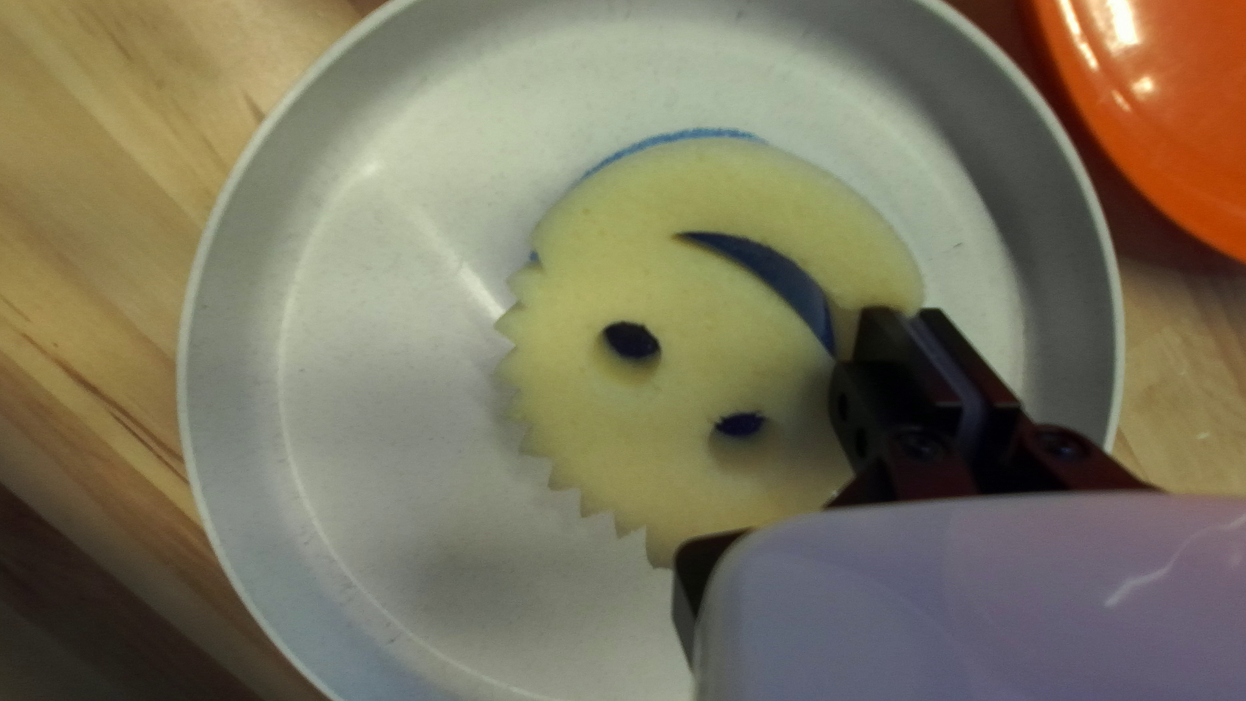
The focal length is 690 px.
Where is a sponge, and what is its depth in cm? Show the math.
Position in the image: (701, 376)
Edge pixels: (617, 529), (775, 148)
Apparent size = √((775 - 617)² + (529 - 148)²) = 412 px
Real size ≈ 10.2 cm
Distance = focal length × real size / apparent size = 690 × 10.2 / 412 = 17.1 cm
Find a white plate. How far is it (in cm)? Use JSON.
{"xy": [351, 455], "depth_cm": 20.8}
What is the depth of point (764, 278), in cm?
15.2
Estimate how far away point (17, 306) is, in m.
0.195
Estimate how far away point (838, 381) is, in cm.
14.5
